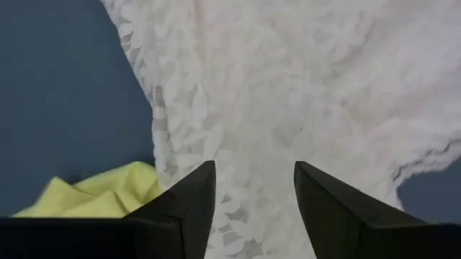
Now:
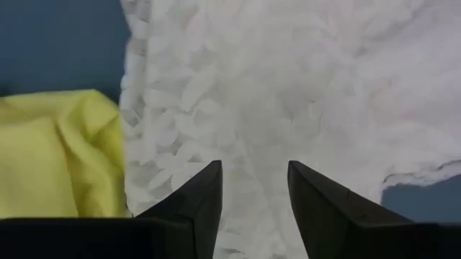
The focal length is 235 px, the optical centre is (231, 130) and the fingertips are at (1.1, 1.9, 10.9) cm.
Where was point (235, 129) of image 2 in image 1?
[249, 166]
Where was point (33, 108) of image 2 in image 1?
[97, 186]
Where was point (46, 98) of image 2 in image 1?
[106, 176]
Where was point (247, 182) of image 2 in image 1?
[270, 205]
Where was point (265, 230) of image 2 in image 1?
[298, 246]
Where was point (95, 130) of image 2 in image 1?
[144, 192]
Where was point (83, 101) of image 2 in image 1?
[132, 172]
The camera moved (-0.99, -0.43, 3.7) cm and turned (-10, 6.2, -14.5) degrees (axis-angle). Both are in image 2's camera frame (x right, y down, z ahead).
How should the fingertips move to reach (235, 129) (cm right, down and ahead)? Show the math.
In image 1: (249, 166)
Lens distortion: small, but the shift is too small to rely on once the turn is undone
Estimated depth: about 17.1 cm
Right of the camera = (x - centre x) * depth / focal length = (235 - 231) * 17.1 / 235 = 0.3 cm
Down from the camera = (y - centre y) * depth / focal length = (129 - 130) * 17.1 / 235 = -0.1 cm
Offset = (right, down, depth) - fingertips = (0.3, -0.1, 17.1) - (1.1, 1.9, 10.9) = (-0.8, -2.0, 6.2) cm
Would closing now pinch that exact spot? no
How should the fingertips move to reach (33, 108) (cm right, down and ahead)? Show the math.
In image 1: (97, 186)
Lens distortion: small
Corrected for the turn = (97, 186) rotated by (10, -6.2, 14.5) degrees = (58, 107)
Shift in x = 58 - 33 = 25 px
Pixels from centre = 58 - 231 = -173 px
Depth = (focal length * move right - pixels from centre * move ahead) / shift = (235 * (-0.99) - (-173) * 3.7) / 25 = (-232.65 - (-640.1)) / 25 = 407.45 / 25 = 16.3 cm
Right of the camera: about -14.0 cm
Down from the camera: about -1.6 cm
Offset = (right, down, depth) - fingertips = (-14.0, -1.6, 16.3) - (1.1, 1.9, 10.9) = (-15.1, -3.5, 5.4) cm
Would closing now pinch that exact spot? no
